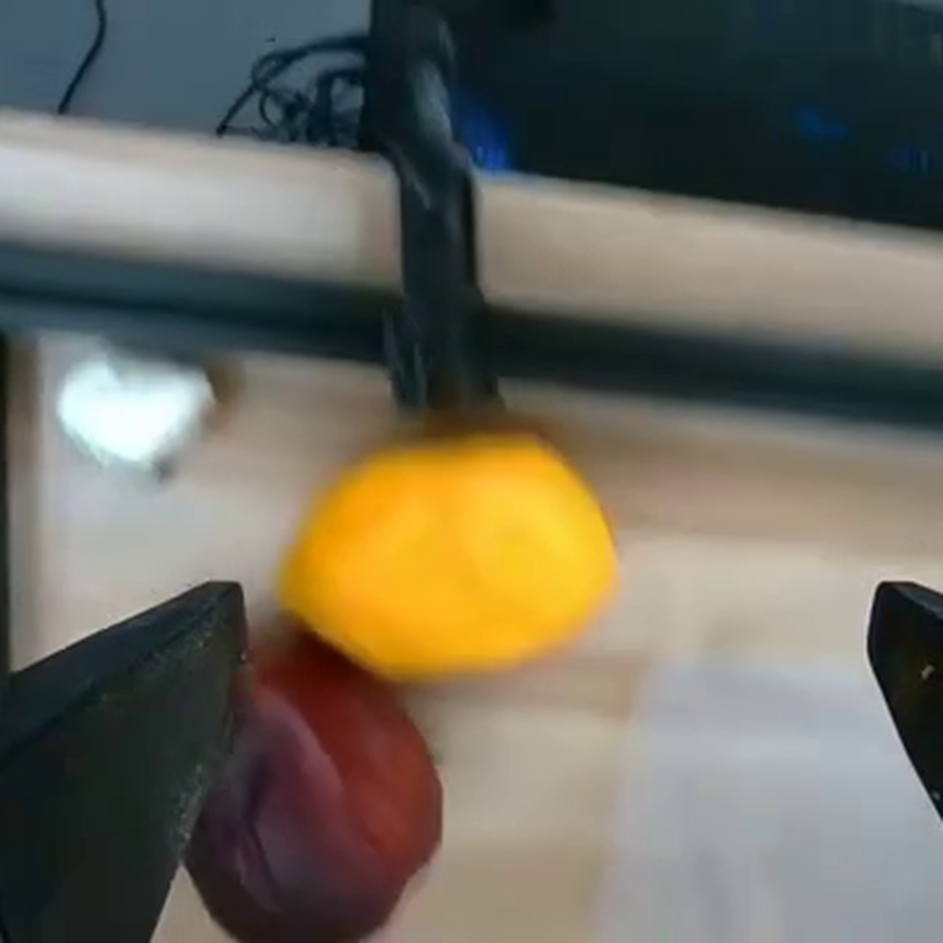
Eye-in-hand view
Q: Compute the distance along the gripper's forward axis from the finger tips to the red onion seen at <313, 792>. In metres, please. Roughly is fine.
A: ~0.06 metres
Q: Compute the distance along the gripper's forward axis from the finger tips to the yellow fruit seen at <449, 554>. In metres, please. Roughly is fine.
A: ~0.06 metres
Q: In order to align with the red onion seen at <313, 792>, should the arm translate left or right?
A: left
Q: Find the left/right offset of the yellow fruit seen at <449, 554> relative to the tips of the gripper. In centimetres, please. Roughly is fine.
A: left by 2 centimetres
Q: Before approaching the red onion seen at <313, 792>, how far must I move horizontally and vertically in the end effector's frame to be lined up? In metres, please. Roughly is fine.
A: left by 0.05 metres; down by 0.07 metres
